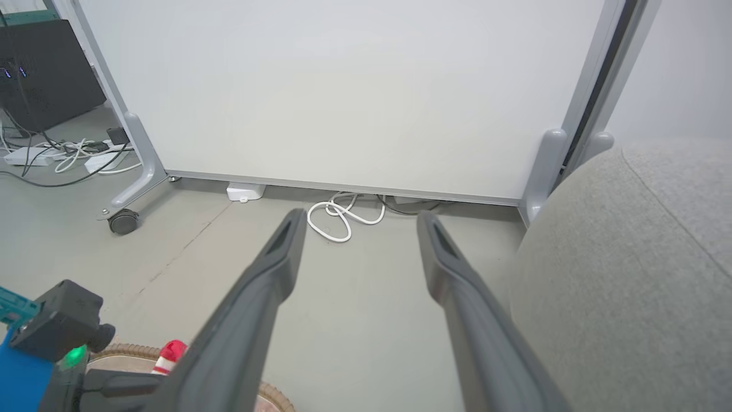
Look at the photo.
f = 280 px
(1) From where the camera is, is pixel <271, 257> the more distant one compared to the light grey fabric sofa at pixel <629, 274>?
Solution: No.
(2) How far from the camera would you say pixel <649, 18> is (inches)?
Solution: Approx. 14.8 inches.
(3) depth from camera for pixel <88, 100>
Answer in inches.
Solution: Approx. 62.4 inches.
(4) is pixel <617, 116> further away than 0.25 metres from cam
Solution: Yes.
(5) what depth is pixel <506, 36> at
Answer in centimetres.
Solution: Approx. 43.6 centimetres.
